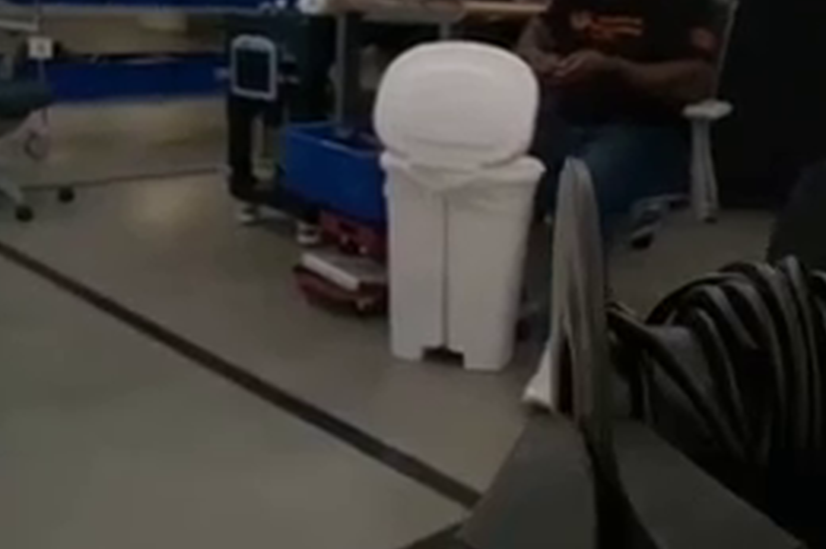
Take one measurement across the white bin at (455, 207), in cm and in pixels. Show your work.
Actual span ~ 39.1 cm
Edge pixels: (387, 259), (521, 265)
Apparent span = sqrt((521 - 387)**2 + (265 - 259)**2) = 134 px
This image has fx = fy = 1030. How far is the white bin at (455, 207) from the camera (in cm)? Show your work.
Distance from the camera = focal length * actual span / apparent span = 1030 * 39.1 / 134 = 300.5 cm
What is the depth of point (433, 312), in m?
2.96
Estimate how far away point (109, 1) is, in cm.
515.6
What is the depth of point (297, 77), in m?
3.83
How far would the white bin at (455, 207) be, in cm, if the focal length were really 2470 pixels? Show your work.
Distance from the camera = focal length * actual span / apparent span = 2470 * 39.1 / 134 = 720.7 cm
